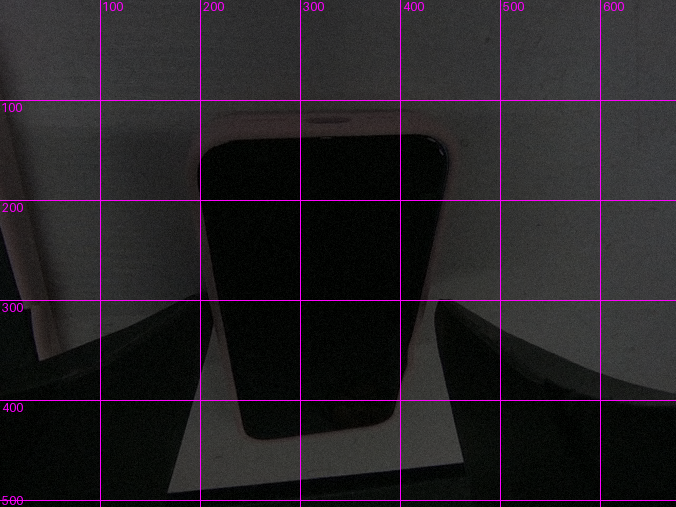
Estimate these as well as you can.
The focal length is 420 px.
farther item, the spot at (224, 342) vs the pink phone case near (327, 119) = spot at (224, 342)
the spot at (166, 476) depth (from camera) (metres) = 0.11
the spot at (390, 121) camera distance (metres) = 0.11
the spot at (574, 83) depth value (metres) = 0.12
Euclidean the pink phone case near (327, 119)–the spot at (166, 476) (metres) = 0.11
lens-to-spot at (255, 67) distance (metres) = 0.11
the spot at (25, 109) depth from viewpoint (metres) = 0.11
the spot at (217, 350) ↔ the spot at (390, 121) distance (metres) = 0.11
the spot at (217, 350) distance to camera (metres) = 0.17
